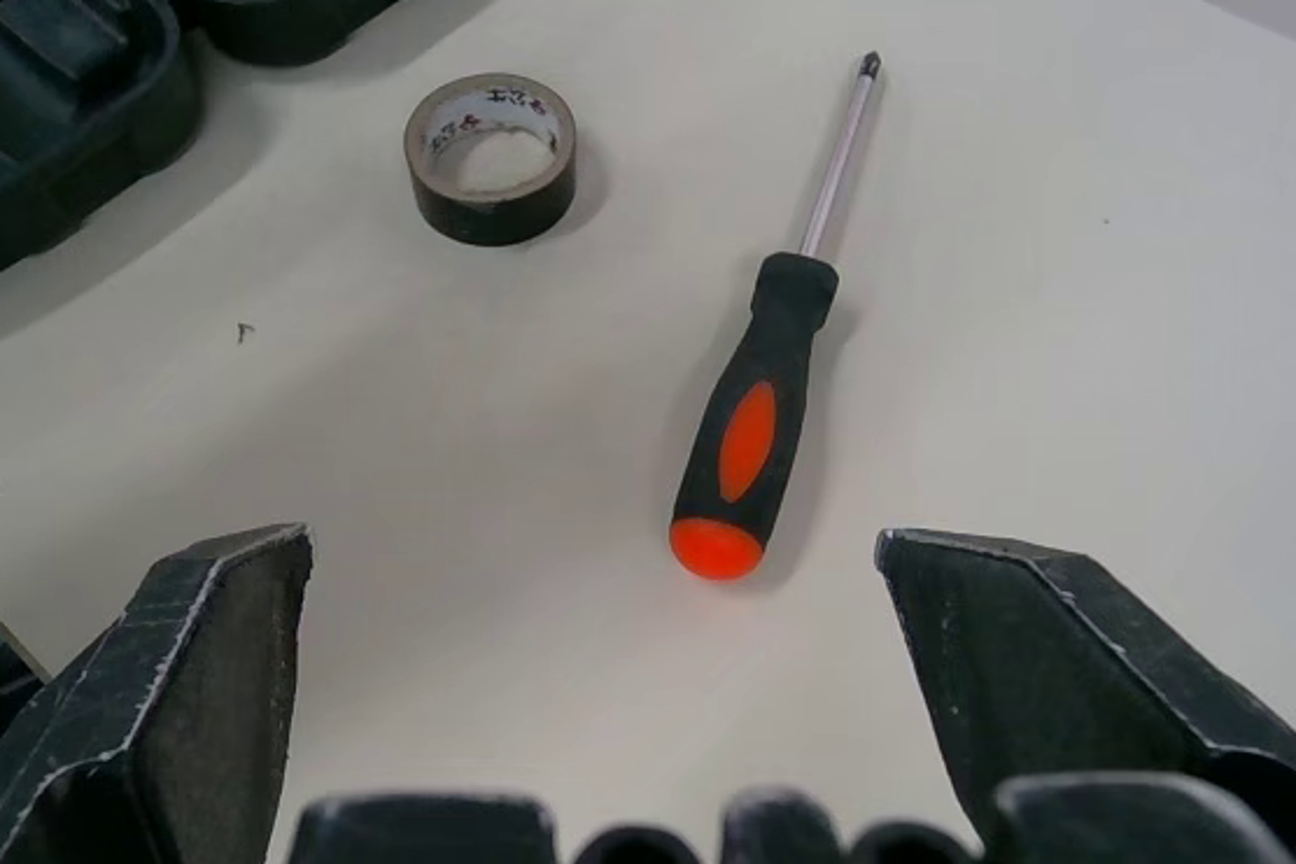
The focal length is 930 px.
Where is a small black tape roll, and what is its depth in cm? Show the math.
Position in the image: (481, 103)
Edges: (409, 160), (574, 160)
Span in pixels = 574 − 409 = 165 px
Actual span ≈ 4.8 cm
Distance = focal length × actual span / span in pixels = 930 × 4.8 / 165 = 27.1 cm
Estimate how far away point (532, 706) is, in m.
0.221
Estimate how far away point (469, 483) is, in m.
0.245
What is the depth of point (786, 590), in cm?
22.8
